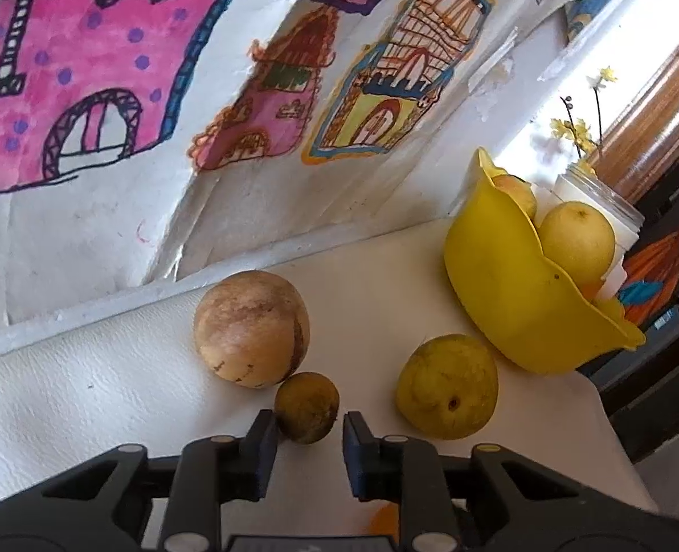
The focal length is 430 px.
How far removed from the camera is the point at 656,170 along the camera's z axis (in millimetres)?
345

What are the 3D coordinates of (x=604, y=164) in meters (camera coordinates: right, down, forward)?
(0.279, -0.123, 0.372)

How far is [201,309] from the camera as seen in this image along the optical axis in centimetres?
15.8

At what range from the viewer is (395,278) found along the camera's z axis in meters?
0.306

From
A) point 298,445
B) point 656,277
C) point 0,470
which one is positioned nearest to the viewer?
point 0,470

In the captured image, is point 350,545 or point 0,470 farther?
point 0,470

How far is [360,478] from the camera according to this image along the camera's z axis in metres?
0.098

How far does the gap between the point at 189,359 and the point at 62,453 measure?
0.066 metres

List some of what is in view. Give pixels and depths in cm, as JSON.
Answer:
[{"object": "small brown fruit", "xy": [306, 406], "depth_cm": 14.8}]

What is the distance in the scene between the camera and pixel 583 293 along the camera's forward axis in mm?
255

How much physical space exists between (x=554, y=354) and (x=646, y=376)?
2.169m

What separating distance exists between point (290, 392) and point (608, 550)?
0.123 m

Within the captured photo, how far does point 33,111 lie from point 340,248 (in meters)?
0.231

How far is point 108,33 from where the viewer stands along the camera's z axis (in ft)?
0.211

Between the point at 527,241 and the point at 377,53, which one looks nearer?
the point at 377,53

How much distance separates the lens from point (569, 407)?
1.174ft

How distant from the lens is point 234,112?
4.15 inches

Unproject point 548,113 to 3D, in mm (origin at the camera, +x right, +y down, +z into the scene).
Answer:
(189, -150, 329)
